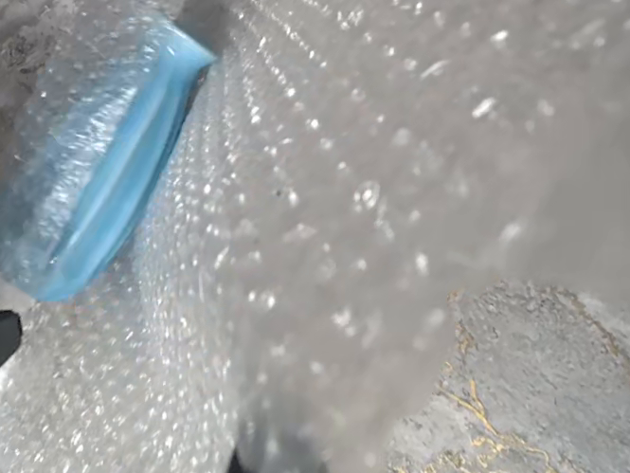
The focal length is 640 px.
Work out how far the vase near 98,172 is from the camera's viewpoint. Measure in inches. 11 in
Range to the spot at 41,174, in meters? 0.29 m
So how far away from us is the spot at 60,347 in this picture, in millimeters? 323 mm
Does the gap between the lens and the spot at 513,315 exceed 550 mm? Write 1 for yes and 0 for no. 0
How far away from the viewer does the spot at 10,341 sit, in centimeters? 24 cm
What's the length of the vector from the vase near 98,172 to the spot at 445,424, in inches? 7 in
